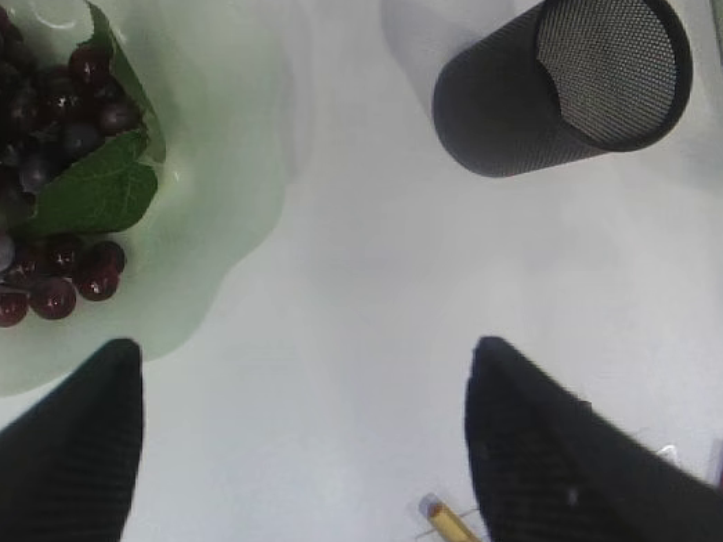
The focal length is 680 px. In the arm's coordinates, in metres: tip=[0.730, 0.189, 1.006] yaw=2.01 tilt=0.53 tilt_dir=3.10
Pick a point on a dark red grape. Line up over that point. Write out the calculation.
Dark red grape: pixel (51, 300)
Going straight down, the gripper lands at: (186, 312)
Error right in the picture ~ -0.059 m
Error up in the picture ~ 0.007 m
Picture right, in the arm's axes = (cos(yaw), sin(yaw)) = (cos(2.01), sin(2.01)) = (-0.425, 0.905)
Picture up, in the arm's axes = (-sin(yaw), cos(yaw)) = (-0.905, -0.425)
Move = error right * picture right + error up * picture up = -0.059 * (-0.425, 0.905) + 0.007 * (-0.905, -0.425) = (0.019, -0.056) m
New position = tip + move = (0.730, 0.189) + (0.019, -0.056) = (0.749, 0.133) m
Length of the move = sqrt(0.019**2 + (-0.056)**2) = 0.059 m
Already lined up (within 0.02 m)? 0.059 >= 0.02, so no
